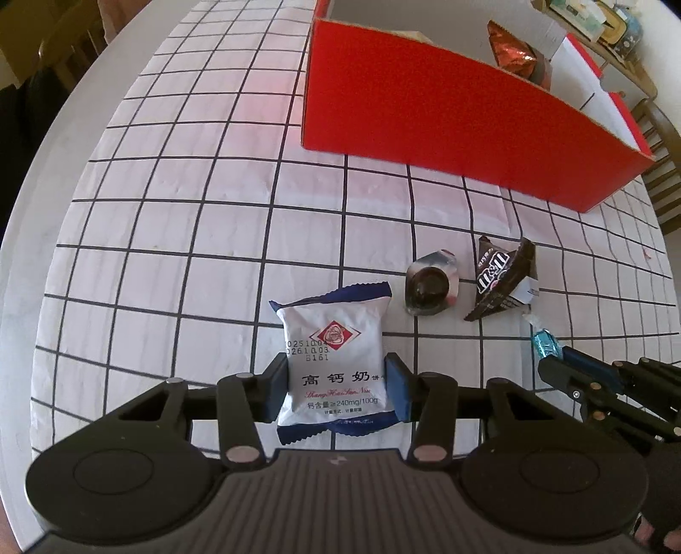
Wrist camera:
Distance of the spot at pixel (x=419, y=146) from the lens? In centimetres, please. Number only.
19.6
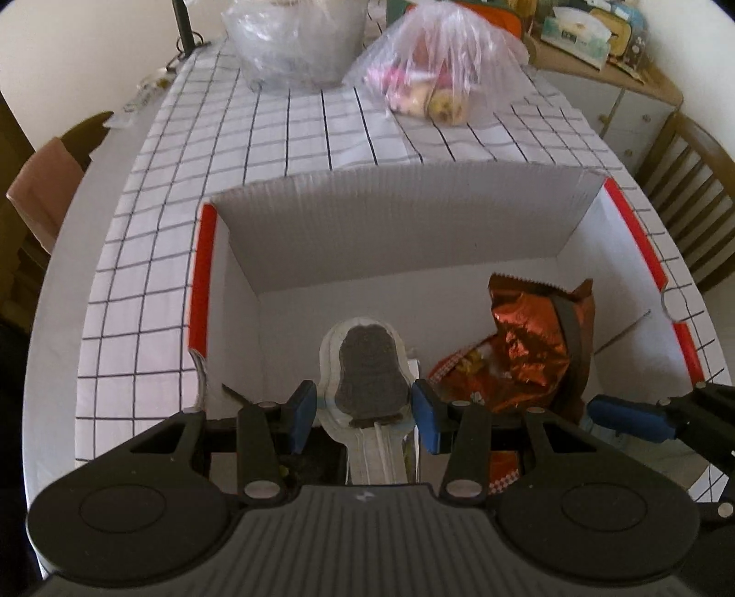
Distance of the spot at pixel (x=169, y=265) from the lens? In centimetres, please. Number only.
28.0
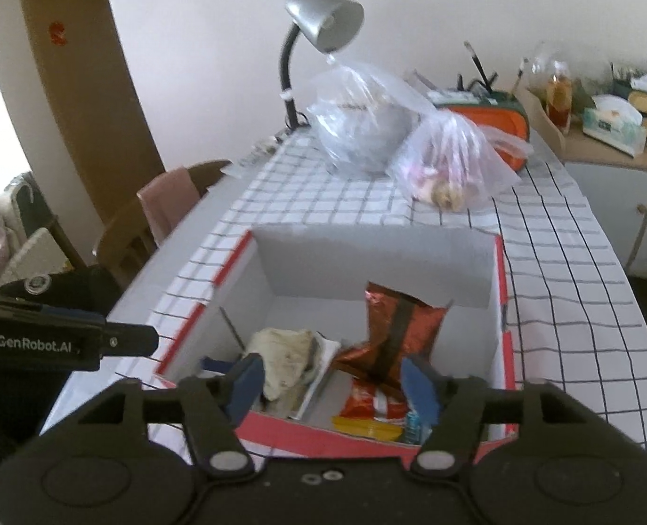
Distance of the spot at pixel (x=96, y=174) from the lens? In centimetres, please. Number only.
187.3
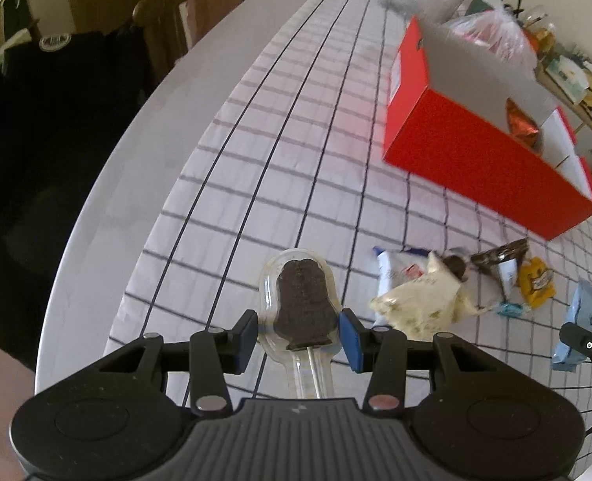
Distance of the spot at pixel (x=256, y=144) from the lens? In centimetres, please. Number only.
27.3
